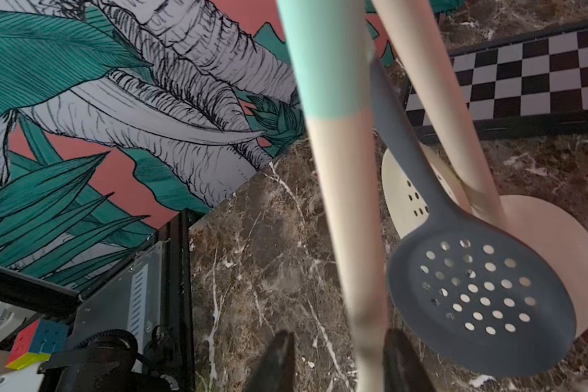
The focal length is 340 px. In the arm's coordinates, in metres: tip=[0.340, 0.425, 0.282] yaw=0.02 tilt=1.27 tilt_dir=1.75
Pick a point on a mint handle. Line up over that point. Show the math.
Mint handle: pixel (347, 206)
Going straight down, the gripper lands at: (343, 348)
Error right in the image ≈ 0.021 m
Error up in the image ≈ 0.016 m
Image right, in the arm's axes = (cos(yaw), sin(yaw)) = (cos(0.02), sin(0.02)) = (1.000, 0.020)
Image up, in the arm's axes = (-sin(yaw), cos(yaw)) = (-0.020, 1.000)
Move = error right × image right + error up × image up = 0.021 × (1.000, 0.020) + 0.016 × (-0.020, 1.000) = (0.021, 0.016) m
Target = tip + move = (0.340, 0.425) + (0.021, 0.016) = (0.361, 0.441) m
Distance to move = √(0.021² + 0.016²) = 0.026 m
Lined up before the move (within 0.02 m)? 0.026 ≥ 0.02, so no
